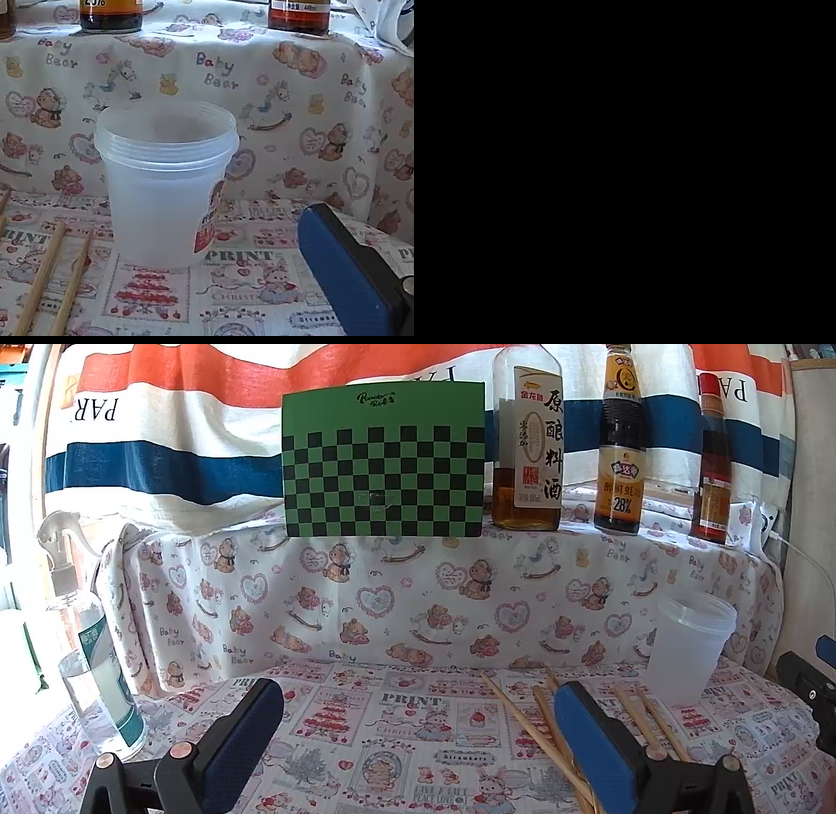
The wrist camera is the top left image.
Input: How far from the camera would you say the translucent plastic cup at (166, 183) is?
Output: The translucent plastic cup at (166, 183) sits about 8.8 inches away.
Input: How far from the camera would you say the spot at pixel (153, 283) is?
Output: The spot at pixel (153, 283) sits about 9.8 inches away.
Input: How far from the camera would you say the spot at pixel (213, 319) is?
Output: The spot at pixel (213, 319) sits about 8.9 inches away.
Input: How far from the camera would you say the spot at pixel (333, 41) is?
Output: The spot at pixel (333, 41) sits about 11.9 inches away.
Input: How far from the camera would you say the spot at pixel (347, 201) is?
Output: The spot at pixel (347, 201) sits about 14.0 inches away.
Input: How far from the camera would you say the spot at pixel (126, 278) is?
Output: The spot at pixel (126, 278) sits about 9.9 inches away.
